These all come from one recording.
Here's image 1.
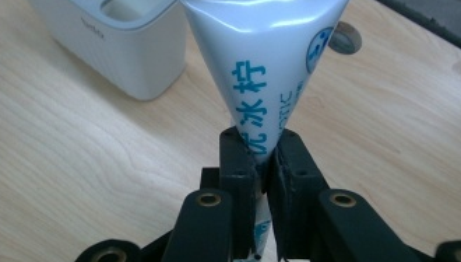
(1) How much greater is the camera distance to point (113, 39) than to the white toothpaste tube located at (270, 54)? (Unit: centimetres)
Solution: 13.6 cm
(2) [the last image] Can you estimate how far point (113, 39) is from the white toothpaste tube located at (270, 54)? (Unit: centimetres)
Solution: 16.8 cm
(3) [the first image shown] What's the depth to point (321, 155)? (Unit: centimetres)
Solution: 30.3 cm
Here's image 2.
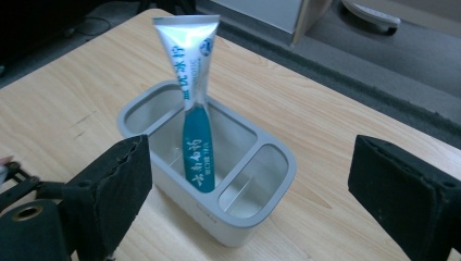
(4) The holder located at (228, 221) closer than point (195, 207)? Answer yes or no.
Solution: Yes
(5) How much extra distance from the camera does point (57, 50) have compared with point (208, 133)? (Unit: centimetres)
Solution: 113.6 cm
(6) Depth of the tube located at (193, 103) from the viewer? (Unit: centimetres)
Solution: 18.0 cm
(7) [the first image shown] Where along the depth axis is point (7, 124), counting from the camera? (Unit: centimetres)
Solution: 27.3 cm
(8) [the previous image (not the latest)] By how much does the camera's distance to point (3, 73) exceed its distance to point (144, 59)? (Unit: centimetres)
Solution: 5.7 cm
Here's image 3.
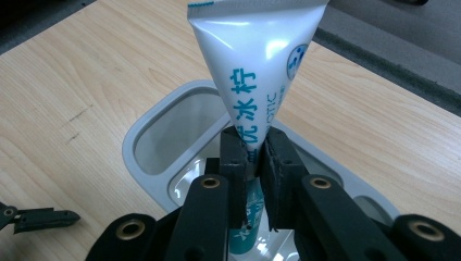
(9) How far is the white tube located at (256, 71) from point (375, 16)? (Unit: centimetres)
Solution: 159.2 cm
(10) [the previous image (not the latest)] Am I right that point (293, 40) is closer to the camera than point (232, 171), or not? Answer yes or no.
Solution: No
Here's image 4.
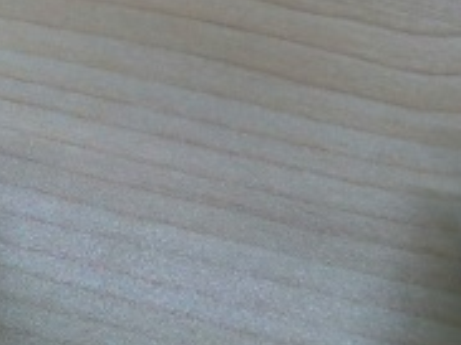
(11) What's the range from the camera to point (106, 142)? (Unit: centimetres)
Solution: 10.3 cm
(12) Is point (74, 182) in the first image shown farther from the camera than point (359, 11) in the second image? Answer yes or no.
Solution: No
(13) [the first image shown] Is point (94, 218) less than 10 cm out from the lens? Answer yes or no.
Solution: No
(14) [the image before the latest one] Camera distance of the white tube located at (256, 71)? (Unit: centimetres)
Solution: 7.0 cm
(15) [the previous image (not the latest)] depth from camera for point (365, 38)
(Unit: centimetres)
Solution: 121.8 cm
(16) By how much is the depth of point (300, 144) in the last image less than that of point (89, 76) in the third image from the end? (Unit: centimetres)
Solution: 27.6 cm
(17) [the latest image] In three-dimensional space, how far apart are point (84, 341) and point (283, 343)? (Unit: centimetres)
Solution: 3.3 cm
